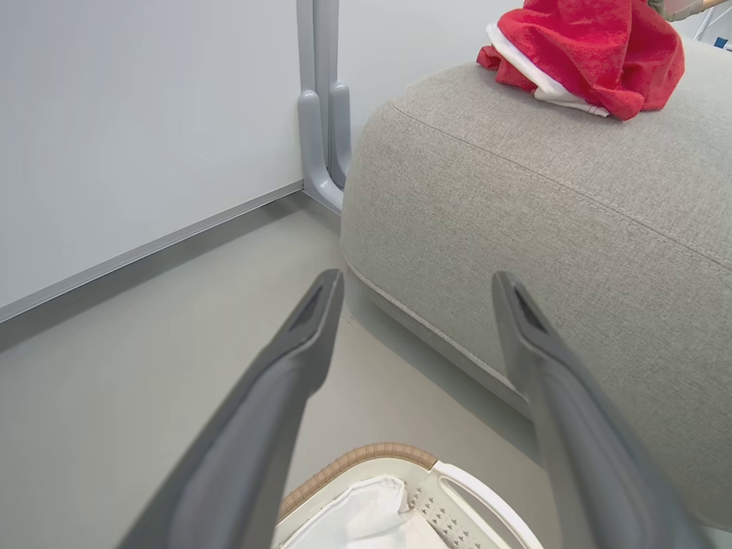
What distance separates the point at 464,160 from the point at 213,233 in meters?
0.515

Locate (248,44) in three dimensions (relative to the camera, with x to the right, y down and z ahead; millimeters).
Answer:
(-158, -310, 500)

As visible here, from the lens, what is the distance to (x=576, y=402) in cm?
6.6

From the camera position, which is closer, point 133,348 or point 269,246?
point 133,348

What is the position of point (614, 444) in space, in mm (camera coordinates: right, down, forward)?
(41, 29, 58)

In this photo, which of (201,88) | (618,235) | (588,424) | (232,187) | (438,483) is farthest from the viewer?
(232,187)

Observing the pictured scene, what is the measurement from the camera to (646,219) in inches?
10.13

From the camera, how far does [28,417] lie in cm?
45.4

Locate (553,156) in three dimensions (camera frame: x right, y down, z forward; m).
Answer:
(0.160, -0.101, 0.298)

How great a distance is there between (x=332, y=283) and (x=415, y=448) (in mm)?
256

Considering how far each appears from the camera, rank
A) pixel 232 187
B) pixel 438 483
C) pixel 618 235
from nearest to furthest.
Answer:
pixel 618 235 < pixel 438 483 < pixel 232 187

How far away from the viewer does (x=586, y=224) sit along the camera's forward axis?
275 mm

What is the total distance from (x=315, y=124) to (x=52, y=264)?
0.417 metres

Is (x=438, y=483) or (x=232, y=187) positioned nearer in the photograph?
(x=438, y=483)

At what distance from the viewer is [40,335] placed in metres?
0.530

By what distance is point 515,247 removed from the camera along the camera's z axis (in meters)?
0.309

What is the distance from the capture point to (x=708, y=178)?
264 millimetres

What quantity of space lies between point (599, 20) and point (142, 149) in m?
0.521

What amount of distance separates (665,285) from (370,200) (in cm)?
28.4

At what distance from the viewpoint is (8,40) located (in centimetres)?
34.1

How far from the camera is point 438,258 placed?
37.2 centimetres

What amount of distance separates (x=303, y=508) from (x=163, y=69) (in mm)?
493

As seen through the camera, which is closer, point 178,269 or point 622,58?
point 622,58
